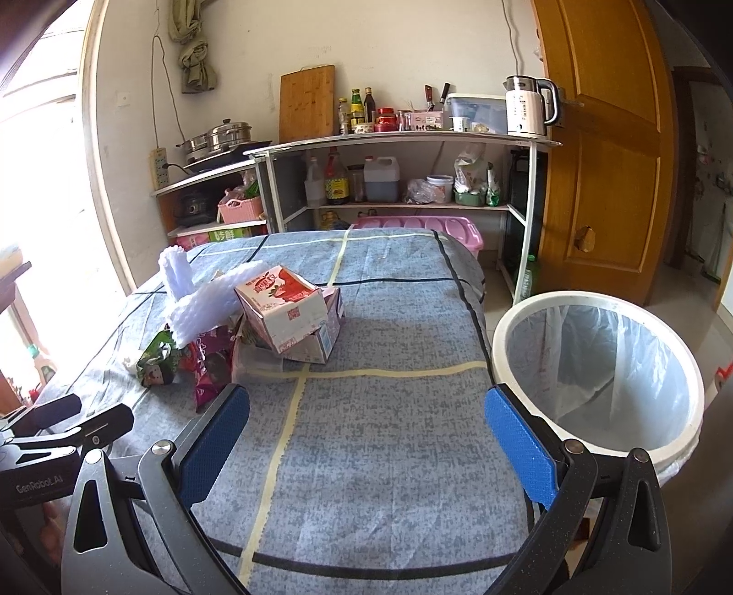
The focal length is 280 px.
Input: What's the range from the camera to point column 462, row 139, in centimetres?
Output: 84.1 centimetres.
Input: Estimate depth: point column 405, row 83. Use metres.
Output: 1.013 metres.
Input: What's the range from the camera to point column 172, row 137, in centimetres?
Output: 107.0 centimetres.
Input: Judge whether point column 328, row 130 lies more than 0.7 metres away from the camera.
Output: Yep.
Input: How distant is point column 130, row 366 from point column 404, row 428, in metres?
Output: 0.276 metres.
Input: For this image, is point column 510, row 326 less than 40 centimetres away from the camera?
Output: Yep.
